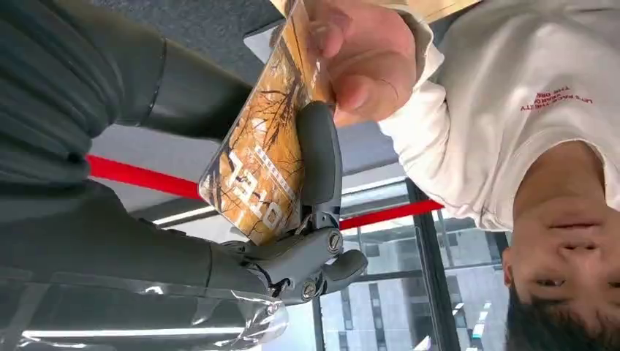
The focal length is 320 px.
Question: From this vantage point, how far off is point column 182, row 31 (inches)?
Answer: 56 in.

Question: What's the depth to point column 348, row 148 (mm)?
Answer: 2937 mm.

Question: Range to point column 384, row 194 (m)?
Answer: 4.04 m.

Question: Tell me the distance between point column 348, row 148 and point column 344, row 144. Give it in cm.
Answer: 10 cm.

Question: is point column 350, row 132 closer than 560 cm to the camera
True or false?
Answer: True.

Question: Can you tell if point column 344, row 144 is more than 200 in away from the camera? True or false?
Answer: False.

